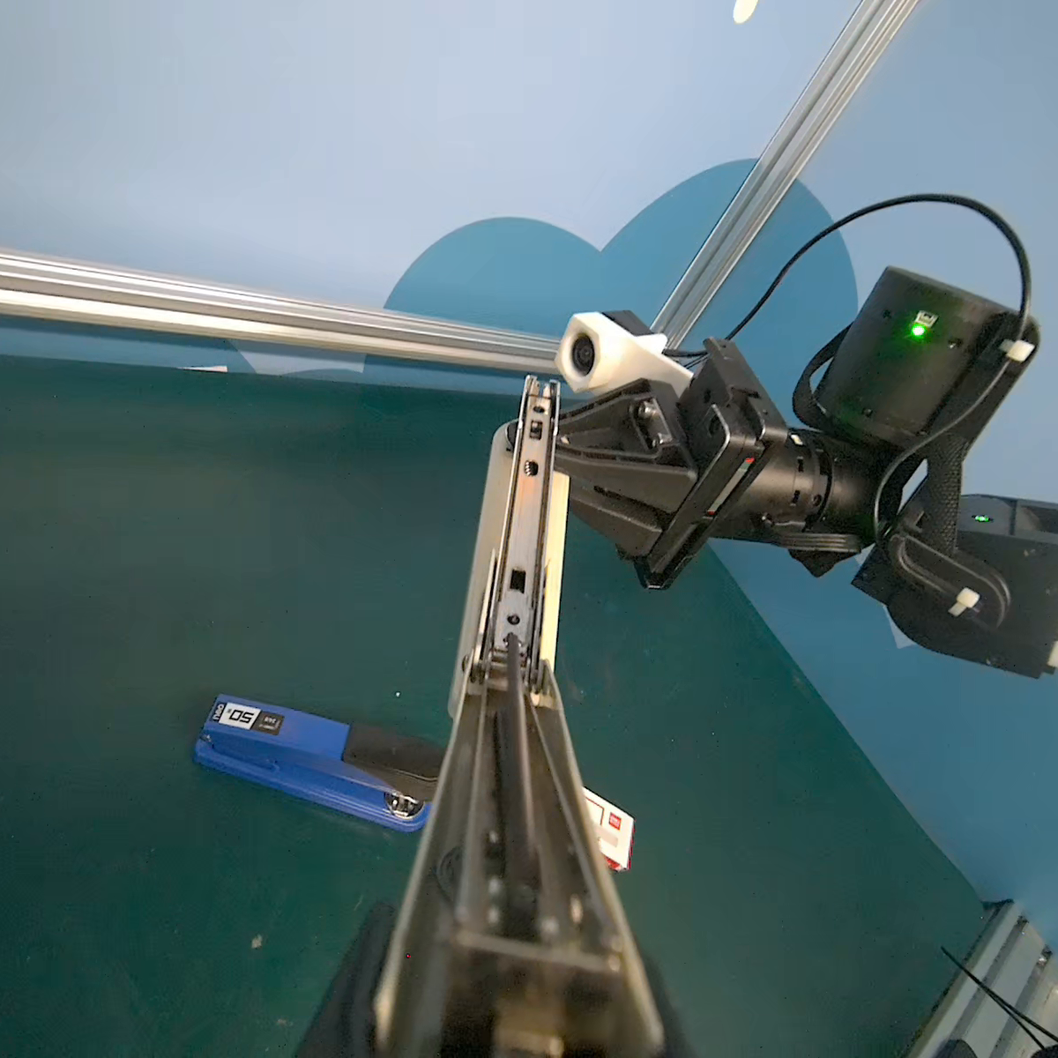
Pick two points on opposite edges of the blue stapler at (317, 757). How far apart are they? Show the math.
True span ≈ 5.1 cm
Opposite edges: (306, 799), (328, 719)
Apparent span = √((328 - 306)² + (799 - 719)²) = 83 px
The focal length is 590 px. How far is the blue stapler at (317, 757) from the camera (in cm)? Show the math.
Distance from the camera = focal length × true span / apparent span = 590 × 5.1 / 83 = 36.3 cm
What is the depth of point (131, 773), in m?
0.334
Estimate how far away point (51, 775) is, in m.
0.318
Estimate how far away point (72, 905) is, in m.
0.291
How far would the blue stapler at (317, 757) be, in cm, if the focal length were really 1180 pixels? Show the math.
Distance from the camera = focal length × true span / apparent span = 1180 × 5.1 / 83 = 72.5 cm
